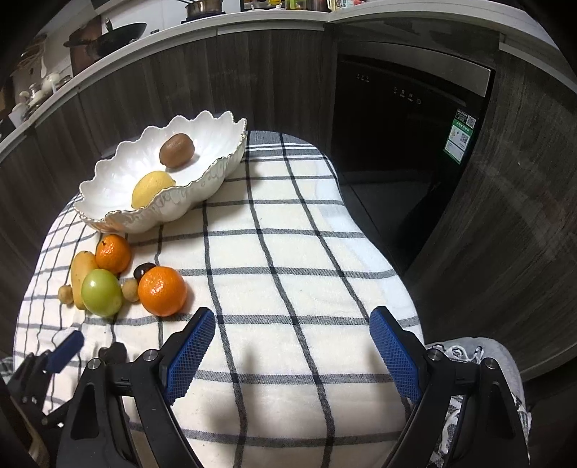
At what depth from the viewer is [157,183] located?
22.0 centimetres

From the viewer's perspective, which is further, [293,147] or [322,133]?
[322,133]

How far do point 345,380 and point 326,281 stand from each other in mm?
89

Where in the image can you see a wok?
[108,36]

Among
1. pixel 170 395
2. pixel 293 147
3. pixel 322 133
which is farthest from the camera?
pixel 322 133

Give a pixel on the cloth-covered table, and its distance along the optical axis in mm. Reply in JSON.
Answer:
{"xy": [307, 252], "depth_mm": 221}

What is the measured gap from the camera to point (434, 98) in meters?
0.26

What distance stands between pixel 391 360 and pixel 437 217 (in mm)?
381

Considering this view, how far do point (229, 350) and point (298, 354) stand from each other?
54mm

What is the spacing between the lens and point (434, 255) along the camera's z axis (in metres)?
0.38

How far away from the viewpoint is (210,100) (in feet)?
2.07

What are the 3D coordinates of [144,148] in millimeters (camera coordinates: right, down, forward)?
(-283, -191, 327)

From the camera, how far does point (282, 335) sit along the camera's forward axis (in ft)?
0.55

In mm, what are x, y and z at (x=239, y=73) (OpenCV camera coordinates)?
(-180, -601, 574)

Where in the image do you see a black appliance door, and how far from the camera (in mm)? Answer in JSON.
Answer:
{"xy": [408, 126], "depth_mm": 369}

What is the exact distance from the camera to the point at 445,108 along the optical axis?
0.813ft

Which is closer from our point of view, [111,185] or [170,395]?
[170,395]

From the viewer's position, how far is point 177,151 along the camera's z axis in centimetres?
29.5

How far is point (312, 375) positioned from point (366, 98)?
640 mm

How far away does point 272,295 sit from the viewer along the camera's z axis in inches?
7.52
